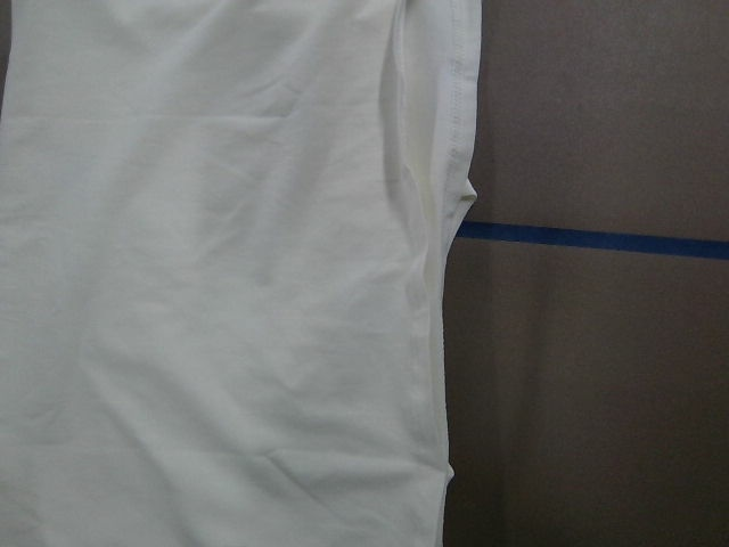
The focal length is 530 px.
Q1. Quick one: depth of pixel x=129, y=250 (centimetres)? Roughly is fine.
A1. 35 centimetres

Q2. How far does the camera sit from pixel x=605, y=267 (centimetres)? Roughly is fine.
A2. 30 centimetres

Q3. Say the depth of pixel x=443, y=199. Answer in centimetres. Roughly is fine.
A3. 31 centimetres

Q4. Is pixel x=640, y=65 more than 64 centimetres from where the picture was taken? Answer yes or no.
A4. no

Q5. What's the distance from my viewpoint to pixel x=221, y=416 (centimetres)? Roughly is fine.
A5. 33 centimetres

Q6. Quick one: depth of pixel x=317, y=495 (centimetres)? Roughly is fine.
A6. 32 centimetres

